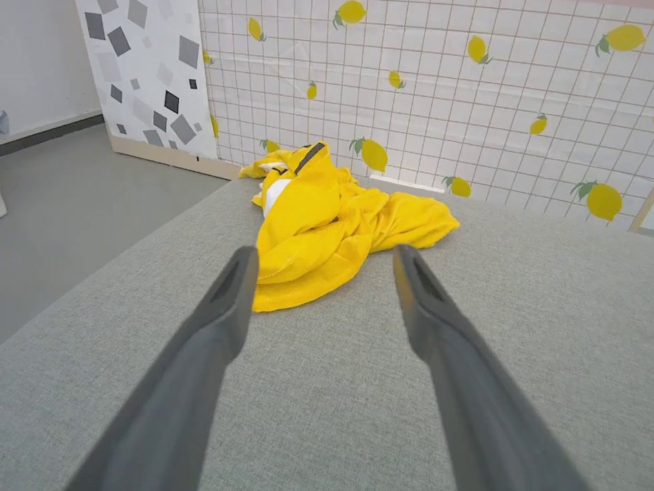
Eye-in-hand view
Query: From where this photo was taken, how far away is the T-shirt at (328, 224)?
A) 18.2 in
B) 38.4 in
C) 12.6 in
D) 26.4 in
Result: C)
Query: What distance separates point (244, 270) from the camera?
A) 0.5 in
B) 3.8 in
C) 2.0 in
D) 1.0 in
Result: B)
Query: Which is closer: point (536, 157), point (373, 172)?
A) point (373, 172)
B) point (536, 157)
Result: B)
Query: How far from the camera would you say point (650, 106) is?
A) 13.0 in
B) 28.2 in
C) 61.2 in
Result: B)
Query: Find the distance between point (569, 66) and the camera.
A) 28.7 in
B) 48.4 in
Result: A)
